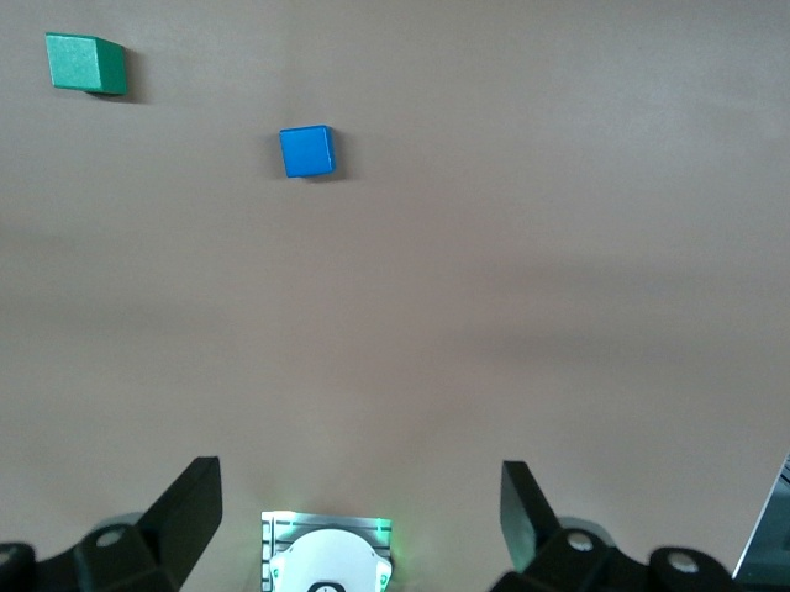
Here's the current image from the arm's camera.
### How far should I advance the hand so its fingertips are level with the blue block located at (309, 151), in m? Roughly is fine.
About 0.36 metres

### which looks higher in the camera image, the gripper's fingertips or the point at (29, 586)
The gripper's fingertips

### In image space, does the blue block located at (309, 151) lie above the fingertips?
Yes

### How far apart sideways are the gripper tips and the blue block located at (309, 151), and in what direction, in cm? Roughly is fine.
Left by 8 centimetres

